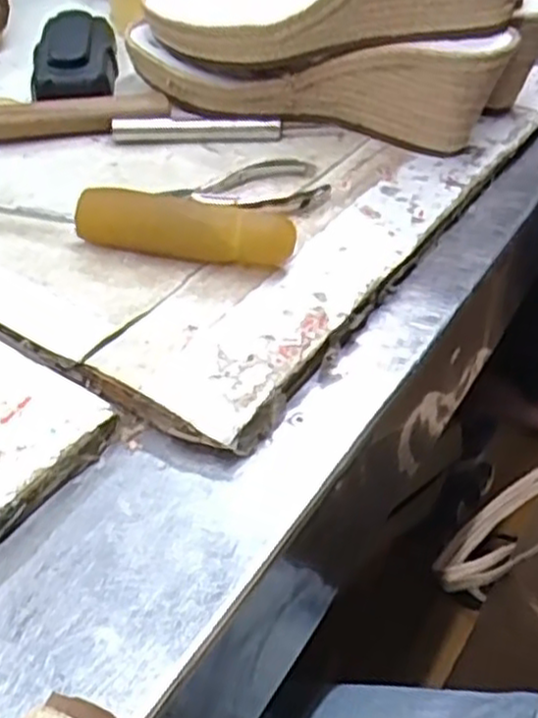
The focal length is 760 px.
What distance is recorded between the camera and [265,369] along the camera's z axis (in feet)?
1.053

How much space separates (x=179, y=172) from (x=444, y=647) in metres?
0.851

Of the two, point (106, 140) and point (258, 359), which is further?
point (106, 140)

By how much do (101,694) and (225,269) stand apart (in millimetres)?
203

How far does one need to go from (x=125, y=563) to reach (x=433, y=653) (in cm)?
90.2

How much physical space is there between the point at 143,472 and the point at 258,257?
0.404 ft

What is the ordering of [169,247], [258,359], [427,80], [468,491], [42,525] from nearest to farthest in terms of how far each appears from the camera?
[42,525] → [258,359] → [169,247] → [427,80] → [468,491]

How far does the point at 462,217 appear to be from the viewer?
17.26 inches

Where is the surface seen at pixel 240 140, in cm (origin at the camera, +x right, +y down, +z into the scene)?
(-1.8, -13.0, 46.0)

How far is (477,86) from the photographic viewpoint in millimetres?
426

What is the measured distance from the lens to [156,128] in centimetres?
44.9

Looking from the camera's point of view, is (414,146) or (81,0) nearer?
(414,146)

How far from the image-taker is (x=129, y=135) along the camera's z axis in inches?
17.67

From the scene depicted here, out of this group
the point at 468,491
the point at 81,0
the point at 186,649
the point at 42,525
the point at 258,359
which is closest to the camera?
the point at 186,649

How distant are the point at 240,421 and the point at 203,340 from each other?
51 mm

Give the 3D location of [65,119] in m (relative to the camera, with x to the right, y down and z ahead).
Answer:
(-0.119, -0.140, 0.448)

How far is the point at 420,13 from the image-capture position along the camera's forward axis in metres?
0.420

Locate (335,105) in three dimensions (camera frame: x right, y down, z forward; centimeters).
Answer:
(4.0, -15.4, 47.0)

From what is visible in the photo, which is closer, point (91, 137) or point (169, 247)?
point (169, 247)

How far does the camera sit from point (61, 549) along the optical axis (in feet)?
0.883

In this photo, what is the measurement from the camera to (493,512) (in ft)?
2.588

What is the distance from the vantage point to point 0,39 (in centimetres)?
54.2

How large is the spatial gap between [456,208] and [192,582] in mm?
266
